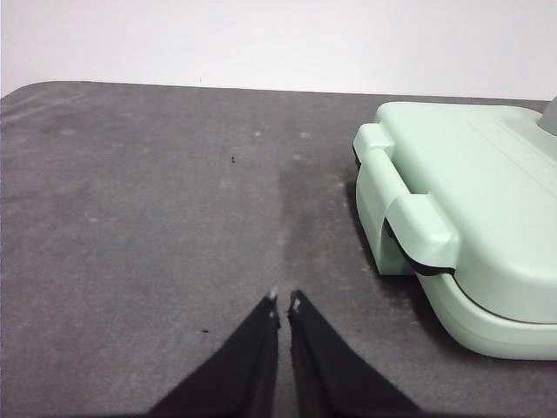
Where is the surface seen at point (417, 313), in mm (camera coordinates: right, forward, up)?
(92, 277, -73)

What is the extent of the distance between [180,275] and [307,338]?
0.731 ft

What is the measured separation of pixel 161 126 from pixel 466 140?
1.246 ft

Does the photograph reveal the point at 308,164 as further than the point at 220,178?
Yes

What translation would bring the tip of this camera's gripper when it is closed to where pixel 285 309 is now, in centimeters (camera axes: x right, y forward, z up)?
(-0.1, 15.1, -4.0)

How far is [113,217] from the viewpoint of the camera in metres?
0.35

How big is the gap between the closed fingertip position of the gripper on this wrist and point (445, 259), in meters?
0.13

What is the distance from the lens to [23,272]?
0.29 metres

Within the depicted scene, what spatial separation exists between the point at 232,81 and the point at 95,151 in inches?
11.93

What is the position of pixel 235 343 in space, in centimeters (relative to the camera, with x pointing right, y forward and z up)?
(-1.1, 8.9, -3.0)

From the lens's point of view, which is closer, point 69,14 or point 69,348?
point 69,348

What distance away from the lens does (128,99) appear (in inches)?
23.99

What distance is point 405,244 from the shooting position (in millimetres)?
241

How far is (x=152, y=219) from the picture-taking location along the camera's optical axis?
351 mm

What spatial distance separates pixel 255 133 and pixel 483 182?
1.077 feet

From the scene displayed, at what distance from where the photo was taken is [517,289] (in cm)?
19.3

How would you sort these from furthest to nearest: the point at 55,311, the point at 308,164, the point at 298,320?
the point at 308,164 → the point at 55,311 → the point at 298,320

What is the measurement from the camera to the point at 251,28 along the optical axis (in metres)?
0.64

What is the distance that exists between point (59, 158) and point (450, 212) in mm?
405

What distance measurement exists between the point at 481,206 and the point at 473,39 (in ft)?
1.82

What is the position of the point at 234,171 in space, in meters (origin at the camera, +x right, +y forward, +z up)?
(-0.056, 0.436, 0.042)

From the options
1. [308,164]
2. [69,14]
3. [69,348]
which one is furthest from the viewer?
[69,14]

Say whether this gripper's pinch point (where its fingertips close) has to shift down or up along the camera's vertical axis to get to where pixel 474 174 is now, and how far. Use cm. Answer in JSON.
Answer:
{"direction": "up", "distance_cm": 5.3}

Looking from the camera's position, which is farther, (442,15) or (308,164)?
(442,15)

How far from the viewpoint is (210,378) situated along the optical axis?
2.98 inches

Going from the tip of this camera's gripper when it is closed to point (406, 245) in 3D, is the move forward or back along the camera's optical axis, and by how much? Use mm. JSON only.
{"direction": "forward", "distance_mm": 116}

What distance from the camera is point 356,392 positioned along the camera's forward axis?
2.78 inches
